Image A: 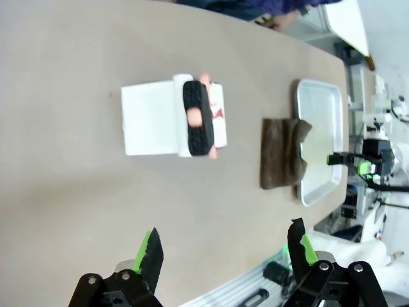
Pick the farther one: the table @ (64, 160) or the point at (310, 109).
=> point at (310, 109)
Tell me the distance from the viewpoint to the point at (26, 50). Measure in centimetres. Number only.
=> 23.4
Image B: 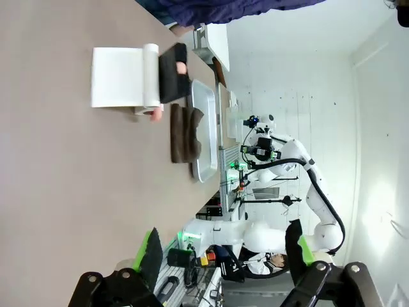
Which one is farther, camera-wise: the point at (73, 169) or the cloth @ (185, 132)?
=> cloth @ (185, 132)
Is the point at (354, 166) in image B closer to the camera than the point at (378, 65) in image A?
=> no
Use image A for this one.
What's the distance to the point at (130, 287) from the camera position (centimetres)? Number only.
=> 8.4
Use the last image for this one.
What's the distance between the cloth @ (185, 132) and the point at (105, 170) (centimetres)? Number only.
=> 34.1
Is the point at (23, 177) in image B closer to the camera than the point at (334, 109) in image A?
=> yes
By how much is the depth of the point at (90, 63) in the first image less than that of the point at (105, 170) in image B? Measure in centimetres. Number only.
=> 7.3
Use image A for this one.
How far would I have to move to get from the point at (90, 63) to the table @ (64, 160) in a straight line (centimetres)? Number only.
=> 14.5
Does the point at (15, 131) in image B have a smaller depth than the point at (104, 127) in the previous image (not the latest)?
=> yes
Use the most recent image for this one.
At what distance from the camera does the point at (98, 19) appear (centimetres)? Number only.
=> 32.7
